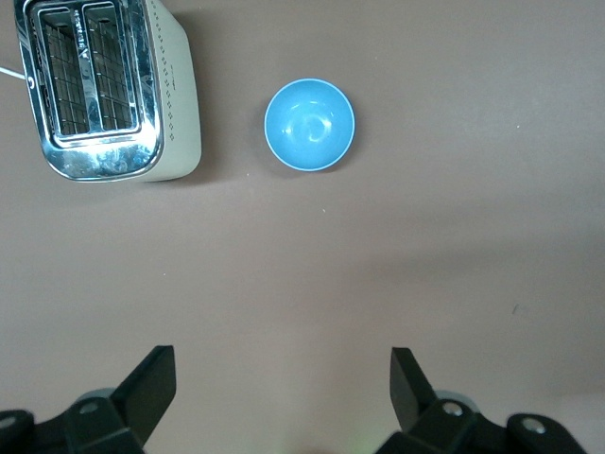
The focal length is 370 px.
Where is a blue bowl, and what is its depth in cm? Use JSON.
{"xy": [309, 118], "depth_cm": 57.9}
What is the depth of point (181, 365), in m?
0.659
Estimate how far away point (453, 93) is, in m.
0.580
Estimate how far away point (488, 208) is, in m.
0.605
